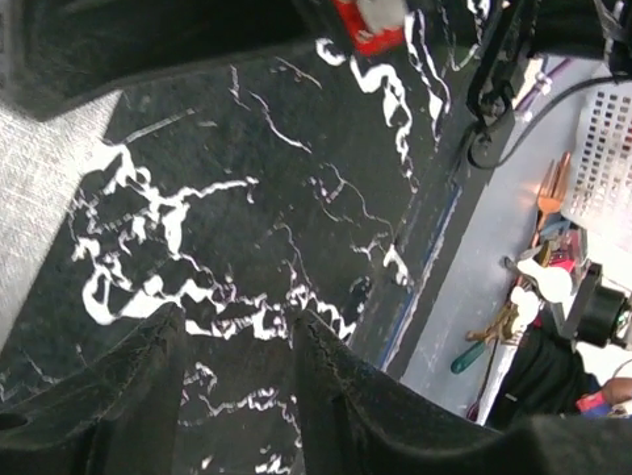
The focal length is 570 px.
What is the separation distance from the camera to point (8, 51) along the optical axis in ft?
0.382

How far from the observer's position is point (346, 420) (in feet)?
0.253

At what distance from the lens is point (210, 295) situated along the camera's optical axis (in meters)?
0.237

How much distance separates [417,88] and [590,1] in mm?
166

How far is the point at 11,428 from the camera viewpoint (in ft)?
0.213

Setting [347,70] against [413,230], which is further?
[413,230]

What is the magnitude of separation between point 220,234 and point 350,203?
10.4cm

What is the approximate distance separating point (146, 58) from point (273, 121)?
11.8cm

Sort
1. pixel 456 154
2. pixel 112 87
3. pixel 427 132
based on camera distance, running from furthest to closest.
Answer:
pixel 456 154
pixel 427 132
pixel 112 87

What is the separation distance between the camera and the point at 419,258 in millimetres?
429

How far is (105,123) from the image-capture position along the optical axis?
16.8cm

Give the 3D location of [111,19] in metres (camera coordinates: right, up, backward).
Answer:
(-0.043, 0.045, -0.114)

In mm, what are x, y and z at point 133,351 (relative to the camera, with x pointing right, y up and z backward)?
(-34, -21, -103)

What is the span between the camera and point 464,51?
38.5cm

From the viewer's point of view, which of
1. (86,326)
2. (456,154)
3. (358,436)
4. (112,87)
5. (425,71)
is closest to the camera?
(358,436)

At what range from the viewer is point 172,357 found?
11.8cm

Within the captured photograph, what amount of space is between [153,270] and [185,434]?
9.1cm

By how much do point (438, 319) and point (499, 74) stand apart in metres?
0.207

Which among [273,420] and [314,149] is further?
[273,420]

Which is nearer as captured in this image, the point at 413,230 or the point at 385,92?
the point at 385,92

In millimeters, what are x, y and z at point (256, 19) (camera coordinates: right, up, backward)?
(-12, 43, -112)

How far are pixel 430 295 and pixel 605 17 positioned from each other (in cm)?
22.8

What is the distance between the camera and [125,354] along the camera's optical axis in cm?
10.2
